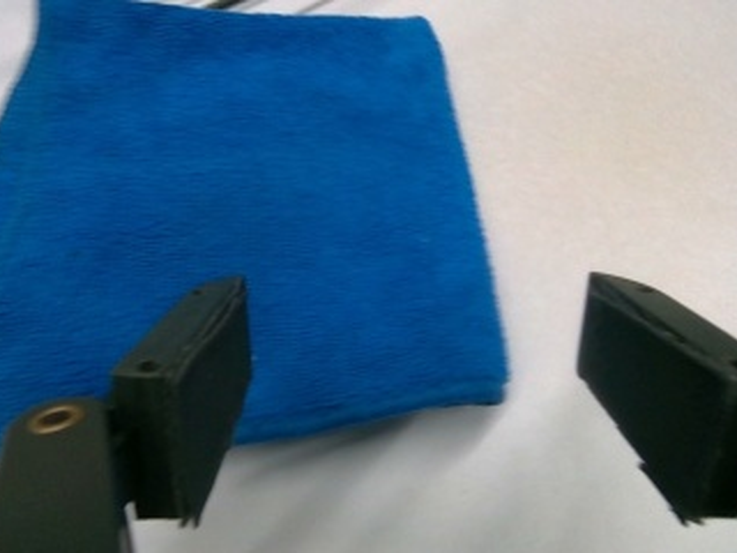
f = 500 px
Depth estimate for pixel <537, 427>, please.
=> 0.141 meters
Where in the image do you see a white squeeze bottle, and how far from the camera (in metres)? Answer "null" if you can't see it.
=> null
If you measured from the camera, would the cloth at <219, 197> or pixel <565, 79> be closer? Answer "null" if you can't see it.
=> The cloth at <219, 197>
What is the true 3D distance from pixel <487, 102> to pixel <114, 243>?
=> 0.150 meters
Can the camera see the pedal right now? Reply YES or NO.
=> NO
